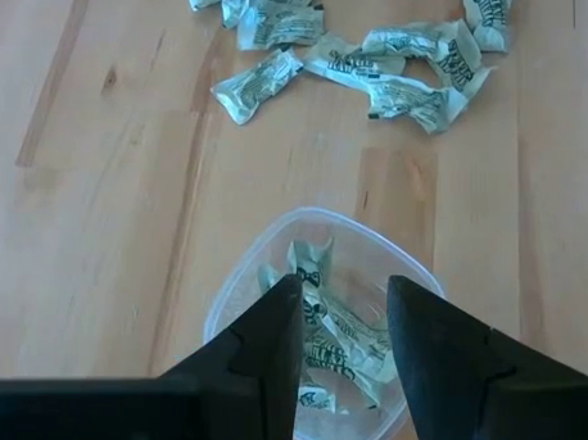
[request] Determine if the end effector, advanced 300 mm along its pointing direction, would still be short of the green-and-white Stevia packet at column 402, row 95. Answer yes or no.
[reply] No
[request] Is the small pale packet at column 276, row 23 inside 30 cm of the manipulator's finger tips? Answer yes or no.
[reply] Yes
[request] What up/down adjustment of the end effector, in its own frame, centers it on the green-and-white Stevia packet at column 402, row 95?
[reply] It's 4 cm up in the gripper's frame.
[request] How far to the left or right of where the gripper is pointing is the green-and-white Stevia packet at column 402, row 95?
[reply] Approximately 4 cm to the right.
